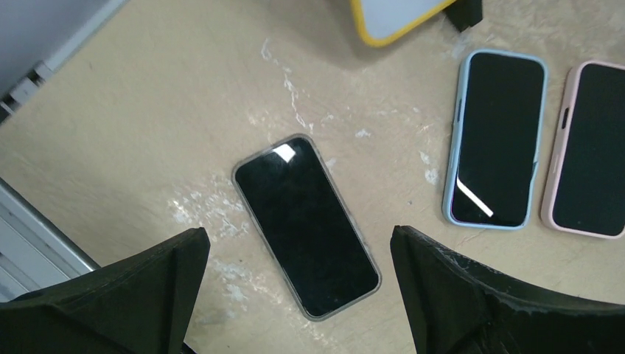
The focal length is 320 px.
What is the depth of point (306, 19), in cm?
26.8
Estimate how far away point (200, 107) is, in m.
0.27
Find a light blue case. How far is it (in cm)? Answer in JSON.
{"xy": [463, 80], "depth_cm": 26.6}
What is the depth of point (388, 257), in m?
0.28
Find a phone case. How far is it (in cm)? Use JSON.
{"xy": [571, 88], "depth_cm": 27.2}
